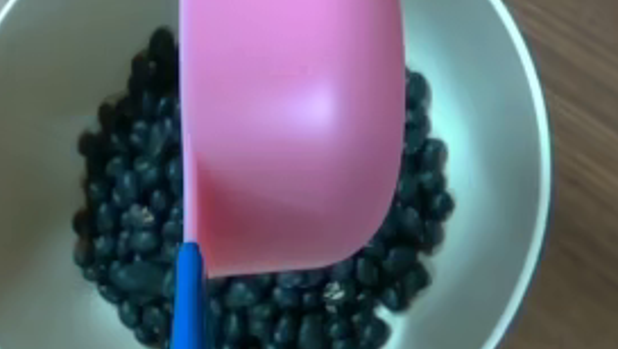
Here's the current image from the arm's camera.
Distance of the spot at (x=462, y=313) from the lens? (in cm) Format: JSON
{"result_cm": 21.1}
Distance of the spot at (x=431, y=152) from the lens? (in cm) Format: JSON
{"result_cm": 24.4}
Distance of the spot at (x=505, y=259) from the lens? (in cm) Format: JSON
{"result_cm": 19.5}
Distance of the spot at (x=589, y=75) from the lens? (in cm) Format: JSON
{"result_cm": 28.7}
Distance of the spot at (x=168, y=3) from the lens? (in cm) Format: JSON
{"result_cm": 25.2}
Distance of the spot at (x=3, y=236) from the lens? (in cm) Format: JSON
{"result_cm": 22.2}
